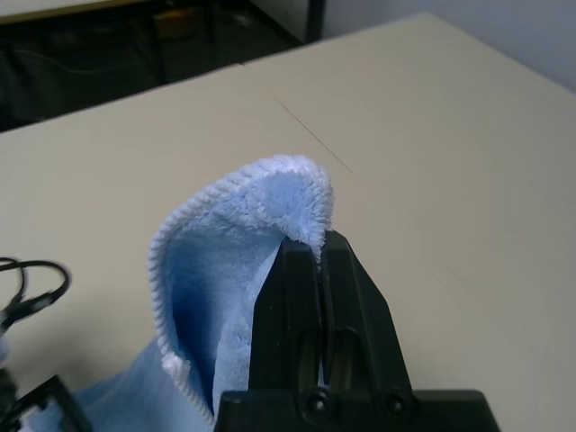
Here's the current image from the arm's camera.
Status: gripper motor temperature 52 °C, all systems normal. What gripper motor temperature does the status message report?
The reported gripper motor temperature is 52 °C.

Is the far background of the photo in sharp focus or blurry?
The far background is blurry.

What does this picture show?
A black gripper holds up part of a light blue cloth with a stitched edge over a pale tabletop, with a dark cable at the left.

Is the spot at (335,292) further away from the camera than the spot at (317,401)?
yes

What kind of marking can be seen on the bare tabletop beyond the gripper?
There is a thin, dark, straight line on the tabletop.

